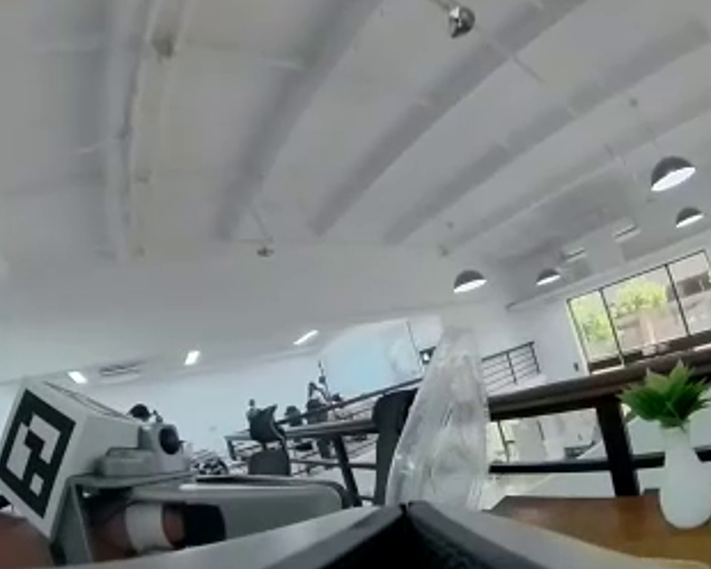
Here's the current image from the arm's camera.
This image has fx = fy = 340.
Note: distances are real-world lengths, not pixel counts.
Report the point-to-point distance between the point at (624, 58) and the point at (698, 524). No need to be exact. Close to 4.8 metres.
How far is the point at (698, 524) from me, looking through this camera? No need to be exact. Maybe 0.4 metres.
In this picture, how far from the camera is the point at (521, 404)? No need to be exact. 0.9 metres or so.
What's the distance from my viewpoint to the point at (624, 58)? No need to be exact. Close to 3.0 metres.
how about the point at (634, 391), is it farther than 0.82 metres from the camera No
